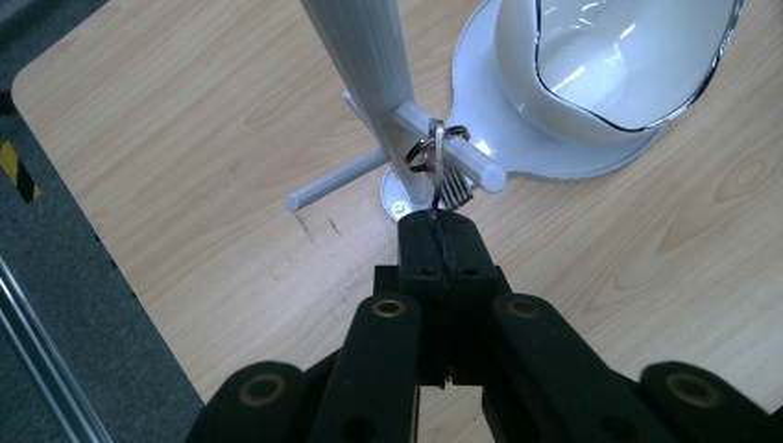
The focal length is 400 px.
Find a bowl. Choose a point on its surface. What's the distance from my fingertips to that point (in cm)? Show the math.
Where the fingertips would meet: at (425, 248), depth ≈ 11.4 cm
Bowl: at (608, 61), depth ≈ 30.1 cm
Ahead = object depth - fingertip depth = 30.1 - 11.4 = 18.7 cm
Right of the fingertips ≈ 15.4 cm
Down from the fingertips ≈ -12.9 cm
Total distance = sqrt(ahead^2 + right^2 + down^2) = sqrt(18.7^2 + 15.4^2 + (-12.9)^2) = 27.4 cm
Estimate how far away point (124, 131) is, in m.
0.351
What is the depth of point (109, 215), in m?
0.343
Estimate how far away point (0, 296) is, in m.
1.024
